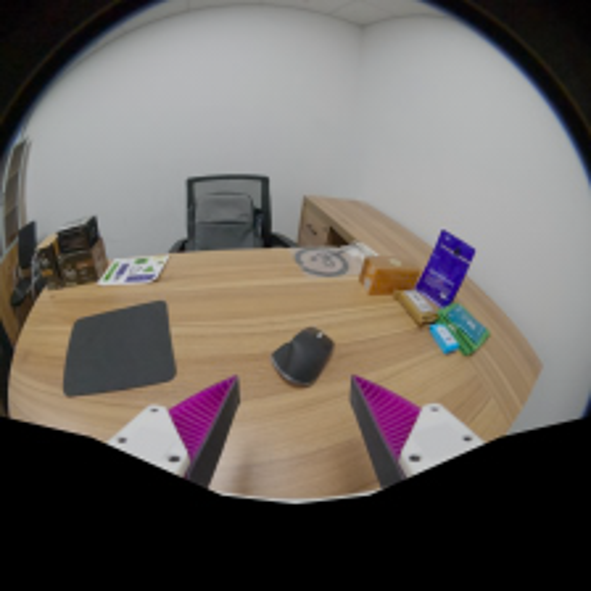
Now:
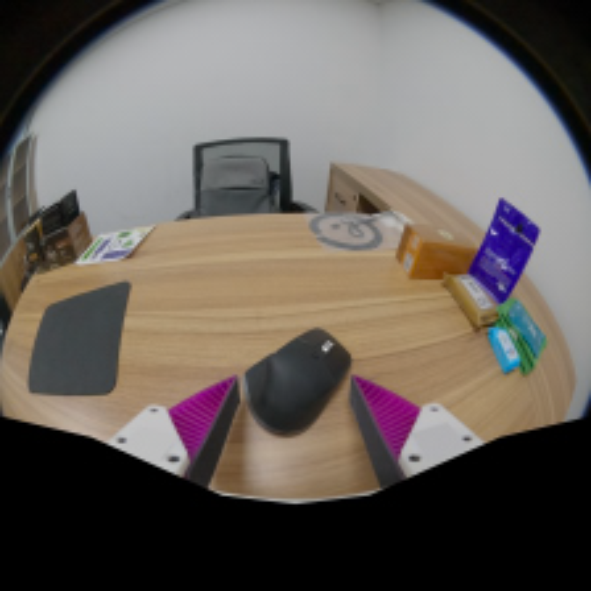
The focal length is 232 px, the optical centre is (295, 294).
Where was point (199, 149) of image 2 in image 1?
[190, 183]
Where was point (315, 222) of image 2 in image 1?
[298, 256]
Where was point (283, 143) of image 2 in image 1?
[264, 180]
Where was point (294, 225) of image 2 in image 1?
[283, 258]
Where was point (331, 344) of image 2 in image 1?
[321, 334]
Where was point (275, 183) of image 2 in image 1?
[258, 217]
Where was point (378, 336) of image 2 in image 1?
[349, 331]
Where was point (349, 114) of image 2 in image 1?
[321, 148]
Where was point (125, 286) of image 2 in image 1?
[161, 304]
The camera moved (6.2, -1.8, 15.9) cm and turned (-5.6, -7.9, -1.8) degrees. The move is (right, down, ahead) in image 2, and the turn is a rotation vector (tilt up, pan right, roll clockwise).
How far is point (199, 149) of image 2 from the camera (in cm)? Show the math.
Same point in image 1: (190, 183)
Lens distortion: too large to triangulate
Depth ≈ 78.4 cm
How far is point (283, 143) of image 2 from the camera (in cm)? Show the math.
Same point in image 1: (264, 180)
Lens distortion: too large to triangulate
Depth ≈ 85.7 cm
